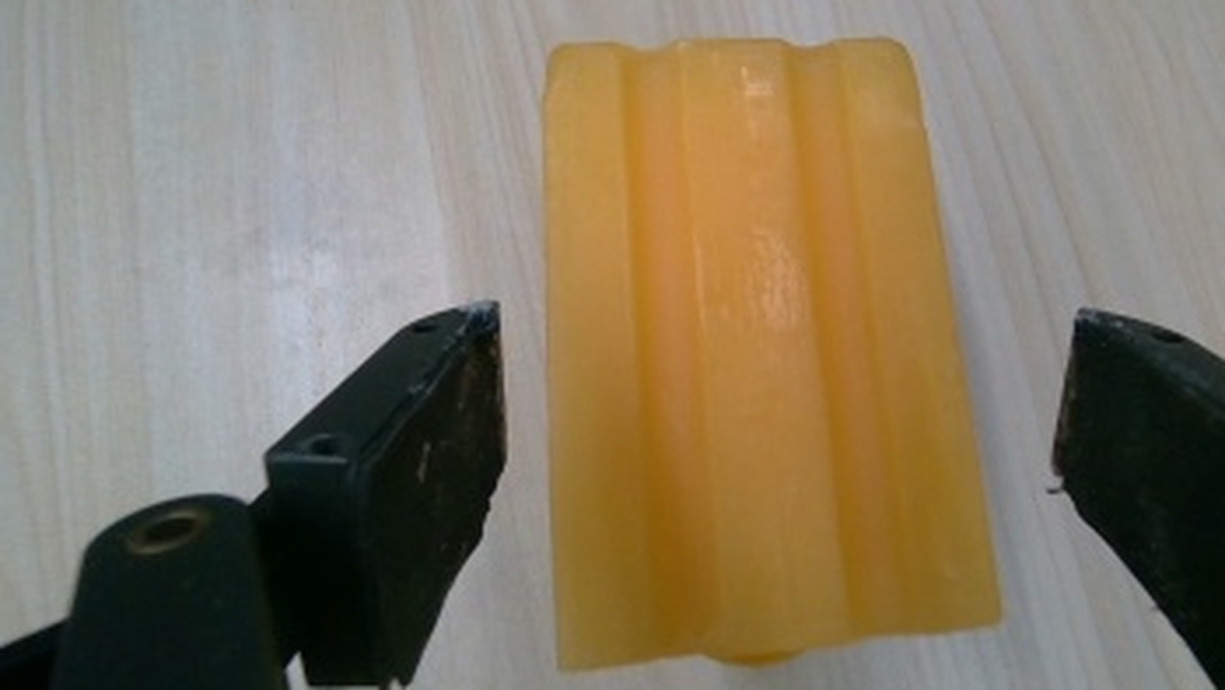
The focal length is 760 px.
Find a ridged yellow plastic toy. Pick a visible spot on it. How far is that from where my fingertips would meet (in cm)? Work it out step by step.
Where the fingertips would meet: pixel (766, 334), depth ≈ 11.2 cm
Ridged yellow plastic toy: pixel (761, 345), depth ≈ 12.9 cm
Ahead = object depth - fingertip depth = 12.9 - 11.2 = 1.7 cm
Right of the fingertips ≈ 0.1 cm
Down from the fingertips ≈ 0.3 cm
Straight-line distance = √(ahead² + right² + down²) = √(1.7² + 0.1² + 0.3²) = 1.7 cm
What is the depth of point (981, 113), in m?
0.24
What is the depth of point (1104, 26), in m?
0.25
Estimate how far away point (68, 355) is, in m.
0.20
